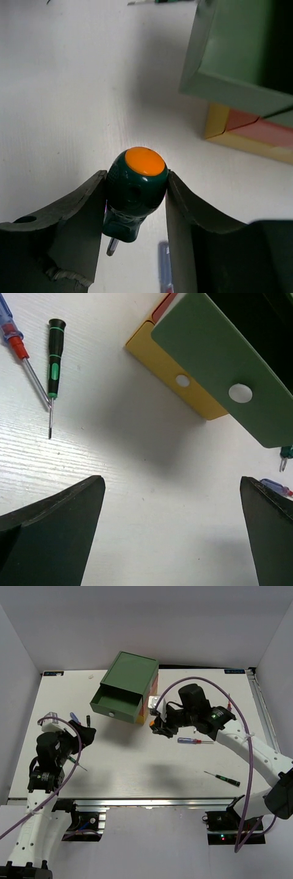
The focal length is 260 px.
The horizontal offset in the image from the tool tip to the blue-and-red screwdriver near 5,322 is 7 inches to the left.
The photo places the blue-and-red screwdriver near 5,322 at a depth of 11 inches.
